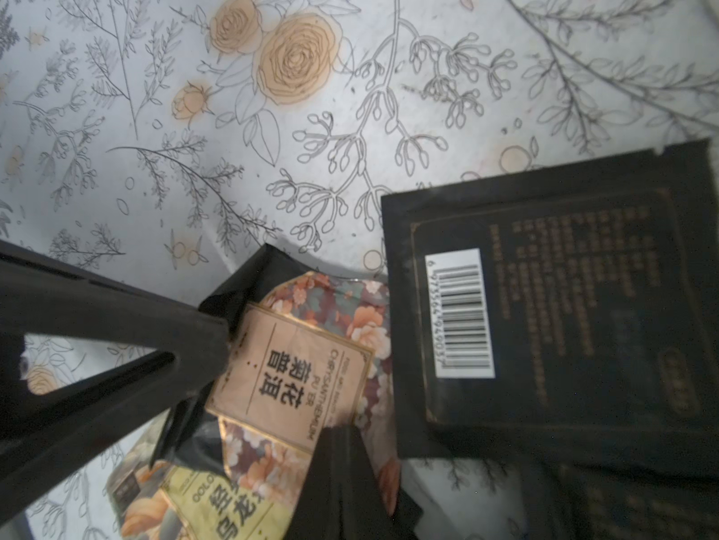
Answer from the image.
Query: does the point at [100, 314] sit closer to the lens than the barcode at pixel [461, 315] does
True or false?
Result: True.
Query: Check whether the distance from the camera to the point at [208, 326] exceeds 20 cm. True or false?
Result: False.
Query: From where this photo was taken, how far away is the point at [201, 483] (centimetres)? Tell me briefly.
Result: Its depth is about 10.1 cm.
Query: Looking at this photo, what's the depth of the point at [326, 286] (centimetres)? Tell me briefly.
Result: It's 10.5 cm away.
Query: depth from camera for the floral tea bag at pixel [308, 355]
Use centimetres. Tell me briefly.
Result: About 10.0 cm.
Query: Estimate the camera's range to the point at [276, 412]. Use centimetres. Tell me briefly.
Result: Its depth is about 9.9 cm.
